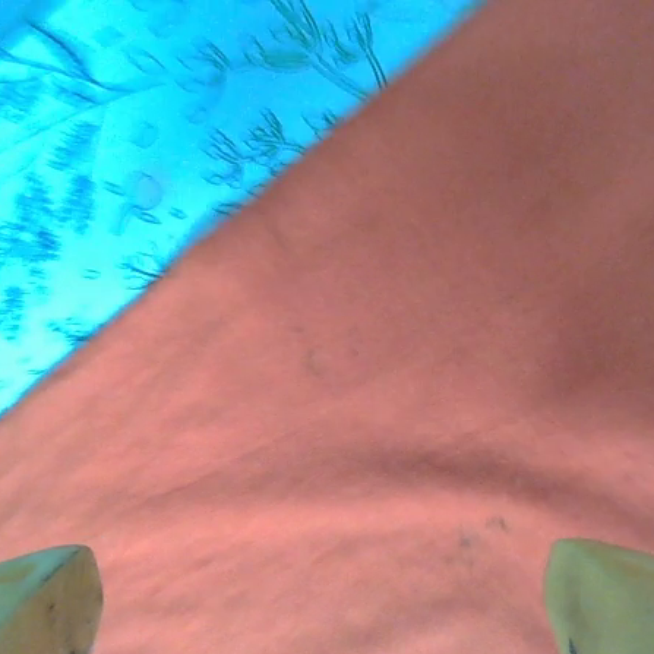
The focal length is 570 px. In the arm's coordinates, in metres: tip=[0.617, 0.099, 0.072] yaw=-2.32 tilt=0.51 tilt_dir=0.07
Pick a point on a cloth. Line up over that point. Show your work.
Cloth: at (482, 340)
Going straight down, the gripper lands at: (391, 485)
Gap right in the image ~ 0.020 m
Gap up in the image ~ 0.035 m
Image right, in the arm's axes = (cos(yaw), sin(yaw)) = (cos(-2.32), sin(-2.32)) = (-0.681, -0.732)
Image up, in the arm's axes = (-sin(yaw), cos(yaw)) = (0.732, -0.681)
Move = gap right * image right + gap up * image up = 0.020 * (-0.681, -0.732) + 0.035 * (0.732, -0.681) = (0.012, -0.038) m
New position = tip + move = (0.617, 0.099) + (0.012, -0.038) = (0.629, 0.061) m
Length of the move = sqrt(0.012**2 + (-0.038)**2) = 0.040 m
Already lined up (within 0.02 m)? 0.040 >= 0.02, so no
